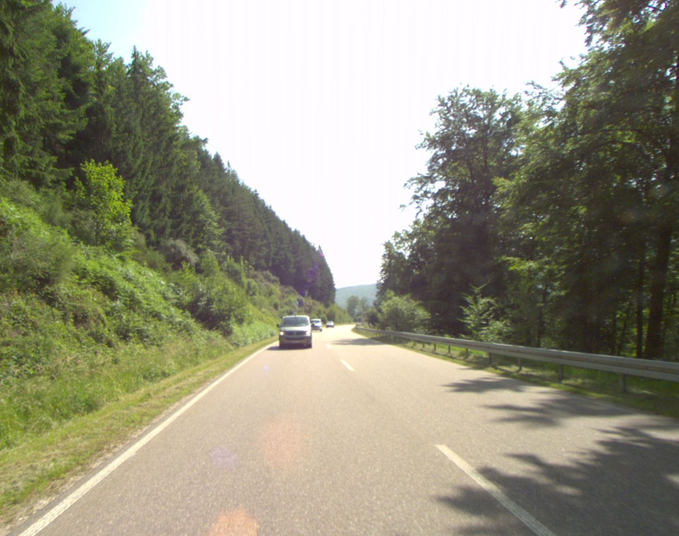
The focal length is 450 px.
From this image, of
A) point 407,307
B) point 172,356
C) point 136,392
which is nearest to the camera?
point 136,392

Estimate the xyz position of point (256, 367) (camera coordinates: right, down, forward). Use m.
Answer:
(-3.10, 3.63, 15.61)

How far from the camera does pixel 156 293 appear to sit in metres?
23.6

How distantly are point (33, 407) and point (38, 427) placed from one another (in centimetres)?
102

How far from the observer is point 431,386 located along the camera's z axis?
10819 mm

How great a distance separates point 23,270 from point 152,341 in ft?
22.9

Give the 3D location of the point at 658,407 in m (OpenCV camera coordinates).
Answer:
(5.41, 2.44, 8.13)

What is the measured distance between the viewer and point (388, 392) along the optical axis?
32.8 feet

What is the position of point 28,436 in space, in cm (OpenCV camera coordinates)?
(-529, 282, 669)

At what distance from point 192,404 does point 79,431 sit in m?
2.46

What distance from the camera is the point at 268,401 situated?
8976mm

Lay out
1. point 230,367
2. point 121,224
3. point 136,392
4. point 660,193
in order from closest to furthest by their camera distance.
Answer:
point 136,392 → point 230,367 → point 660,193 → point 121,224

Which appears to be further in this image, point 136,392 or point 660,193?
point 660,193

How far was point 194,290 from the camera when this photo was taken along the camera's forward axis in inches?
1126

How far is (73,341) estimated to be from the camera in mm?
13820

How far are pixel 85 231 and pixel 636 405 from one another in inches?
986

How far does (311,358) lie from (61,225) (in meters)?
15.5

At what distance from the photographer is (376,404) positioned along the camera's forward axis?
8476 millimetres

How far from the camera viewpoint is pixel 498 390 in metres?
10.4

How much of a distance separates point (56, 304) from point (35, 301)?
93cm

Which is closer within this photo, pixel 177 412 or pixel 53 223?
pixel 177 412

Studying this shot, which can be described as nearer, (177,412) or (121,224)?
(177,412)

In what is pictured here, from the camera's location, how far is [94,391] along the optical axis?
926cm
